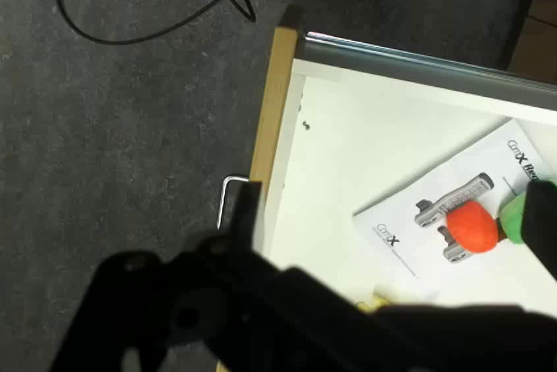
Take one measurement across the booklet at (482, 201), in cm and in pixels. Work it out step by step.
Physical span ≈ 21.1 cm
Endpoints: (383, 262), (545, 164)
Span in pixels = √((545 − 383)² + (262 − 164)²) = 189 px
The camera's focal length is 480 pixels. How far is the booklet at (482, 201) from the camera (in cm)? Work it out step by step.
Distance from the camera = focal length × physical span ÷ span in pixels = 480 × 21.1 ÷ 189 = 53.6 cm
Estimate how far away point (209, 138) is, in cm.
134.2
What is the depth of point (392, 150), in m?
0.528
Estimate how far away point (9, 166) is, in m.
1.435
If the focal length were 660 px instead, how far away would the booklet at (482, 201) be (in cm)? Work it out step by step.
Distance from the camera = focal length × physical span ÷ span in pixels = 660 × 21.1 ÷ 189 = 73.7 cm
